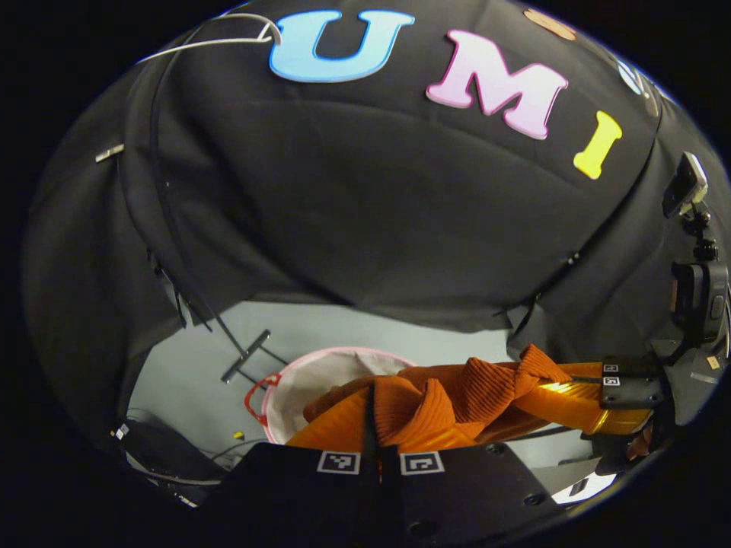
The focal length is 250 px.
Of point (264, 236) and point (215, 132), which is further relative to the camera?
point (264, 236)

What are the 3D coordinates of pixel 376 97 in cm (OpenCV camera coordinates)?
(1.6, -46.8, 42.4)

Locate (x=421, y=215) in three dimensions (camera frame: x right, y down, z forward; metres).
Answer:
(0.159, -0.194, 0.669)

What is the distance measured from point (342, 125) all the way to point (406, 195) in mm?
278

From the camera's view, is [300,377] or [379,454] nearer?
[379,454]

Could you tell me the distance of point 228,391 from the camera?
68.2 cm

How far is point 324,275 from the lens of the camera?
35.11 inches

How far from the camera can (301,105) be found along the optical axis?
429 mm

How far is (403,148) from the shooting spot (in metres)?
0.520

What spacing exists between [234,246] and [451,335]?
1.005 meters

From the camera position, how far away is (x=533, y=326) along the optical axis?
1.005m

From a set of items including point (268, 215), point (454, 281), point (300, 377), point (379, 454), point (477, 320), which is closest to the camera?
point (379, 454)

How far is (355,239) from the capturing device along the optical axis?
75.4 cm

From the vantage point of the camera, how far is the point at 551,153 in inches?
17.77

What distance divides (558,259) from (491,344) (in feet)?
1.877

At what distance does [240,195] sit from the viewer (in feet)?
2.070

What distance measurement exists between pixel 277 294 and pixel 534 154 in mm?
1092

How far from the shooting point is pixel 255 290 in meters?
0.946

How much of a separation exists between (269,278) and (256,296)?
15.2 cm

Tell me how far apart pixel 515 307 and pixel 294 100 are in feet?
4.205

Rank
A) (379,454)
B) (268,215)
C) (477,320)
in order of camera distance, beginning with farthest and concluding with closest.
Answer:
(477,320) → (268,215) → (379,454)

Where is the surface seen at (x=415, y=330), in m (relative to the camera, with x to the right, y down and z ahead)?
(0.218, 0.285, 1.030)
